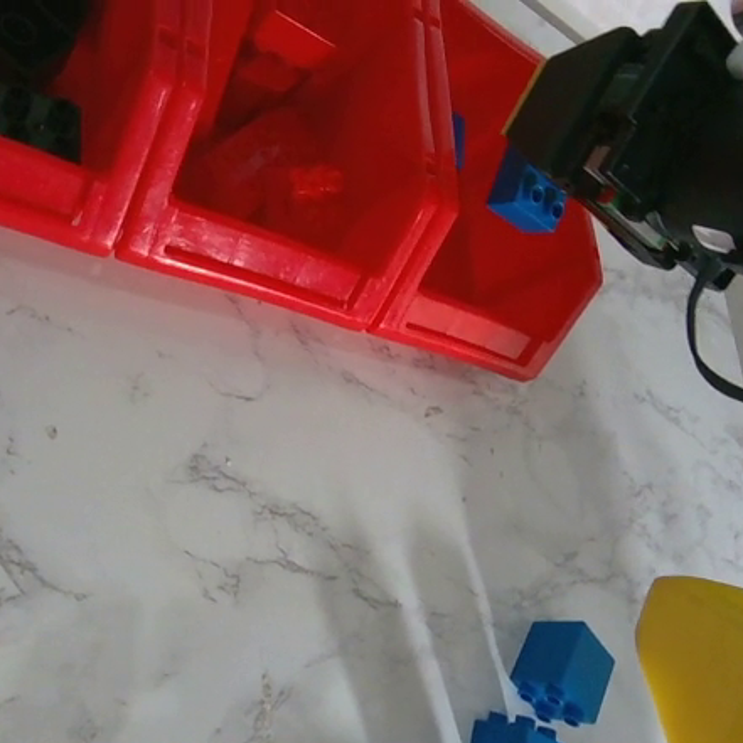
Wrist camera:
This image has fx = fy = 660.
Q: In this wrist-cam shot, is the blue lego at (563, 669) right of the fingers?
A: Yep
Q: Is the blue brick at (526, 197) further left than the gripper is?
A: Nope
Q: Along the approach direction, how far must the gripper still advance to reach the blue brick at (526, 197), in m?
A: 0.244 meters
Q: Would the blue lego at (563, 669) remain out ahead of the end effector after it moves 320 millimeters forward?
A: Nope
